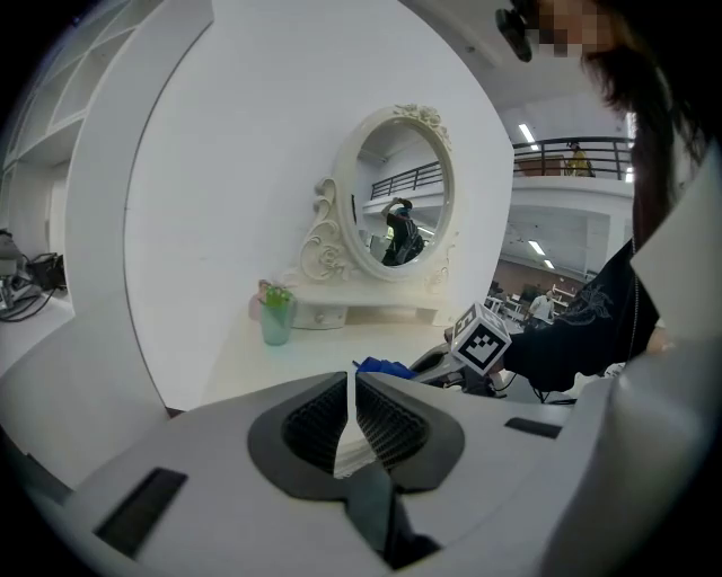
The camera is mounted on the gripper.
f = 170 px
Input: Could you estimate how far pixel x=375, y=390 is from the camera?
Output: Roughly 84 mm from the viewpoint.
Input: Could you estimate how far pixel x=482, y=262 is from the camera?
Output: Roughly 879 mm from the viewpoint.
Input: Could you estimate how far pixel x=450, y=372 is from the camera?
Output: Roughly 229 mm from the viewpoint.
Input: Could you estimate how far pixel x=241, y=249 is from the camera?
Output: Roughly 459 mm from the viewpoint.
Input: Could you estimate how far pixel x=419, y=407 is from the camera?
Output: Roughly 63 mm from the viewpoint.
